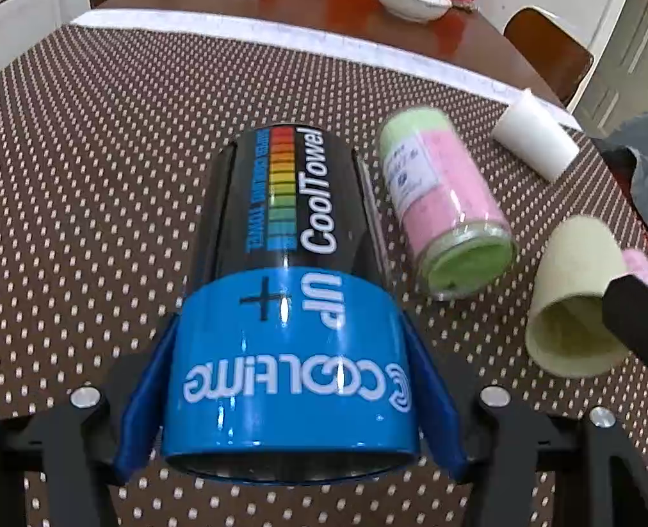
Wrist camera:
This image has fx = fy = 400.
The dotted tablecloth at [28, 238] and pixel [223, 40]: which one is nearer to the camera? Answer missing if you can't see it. dotted tablecloth at [28, 238]
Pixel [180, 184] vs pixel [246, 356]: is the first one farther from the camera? Yes
